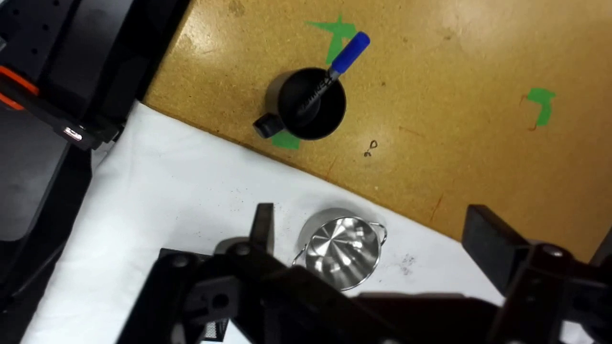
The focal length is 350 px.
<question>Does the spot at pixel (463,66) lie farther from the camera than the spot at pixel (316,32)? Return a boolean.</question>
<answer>true</answer>
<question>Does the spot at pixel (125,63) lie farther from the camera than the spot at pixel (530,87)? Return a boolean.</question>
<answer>false</answer>
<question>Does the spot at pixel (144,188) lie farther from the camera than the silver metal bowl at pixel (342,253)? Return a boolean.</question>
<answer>false</answer>
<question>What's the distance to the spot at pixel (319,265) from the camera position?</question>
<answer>Depth: 54 cm.</answer>
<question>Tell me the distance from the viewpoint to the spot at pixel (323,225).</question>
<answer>Somewhere near 54 cm.</answer>
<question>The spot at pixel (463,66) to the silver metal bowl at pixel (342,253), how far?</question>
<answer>My estimate is 36 cm.</answer>
